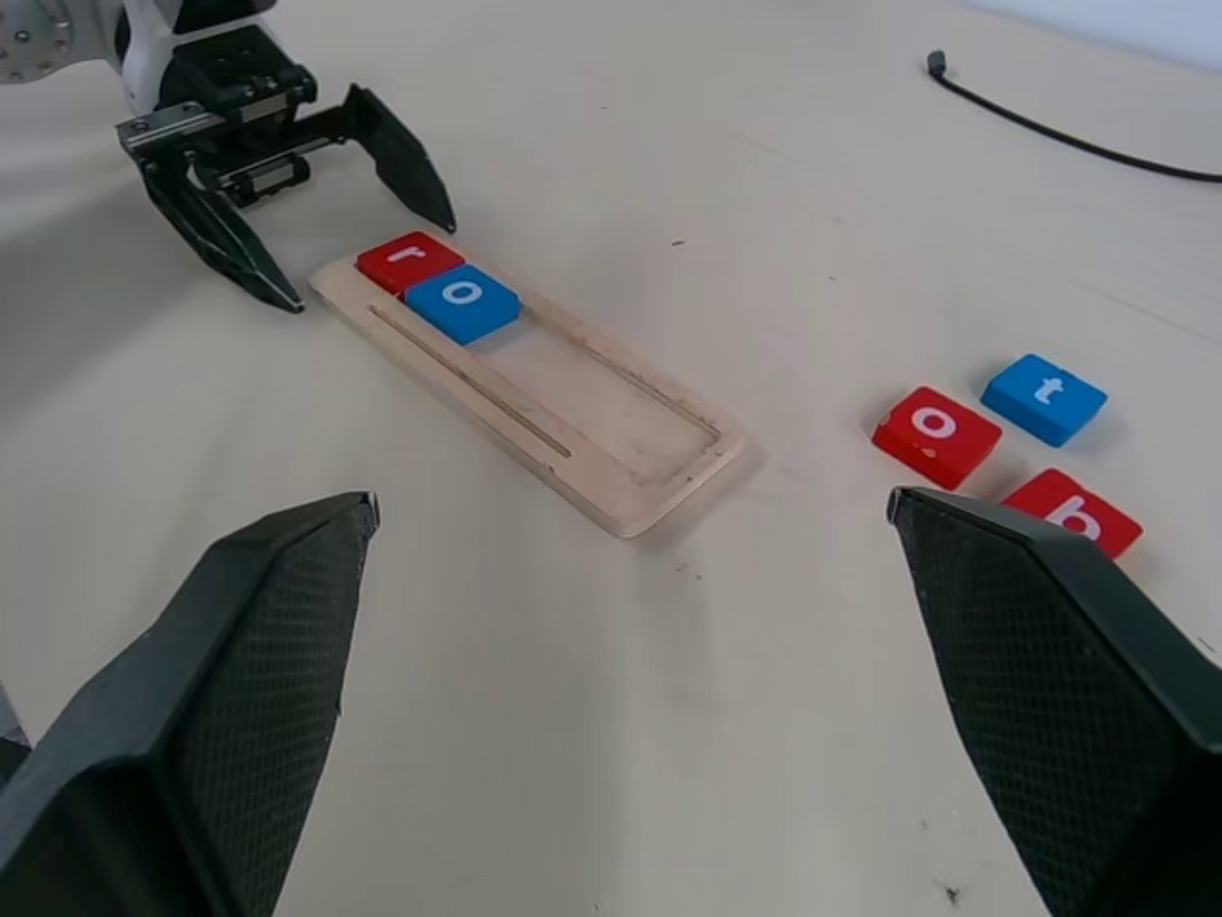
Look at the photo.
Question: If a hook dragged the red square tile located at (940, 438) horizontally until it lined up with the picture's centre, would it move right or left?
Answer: left

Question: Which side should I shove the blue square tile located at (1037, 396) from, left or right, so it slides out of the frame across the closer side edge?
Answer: left

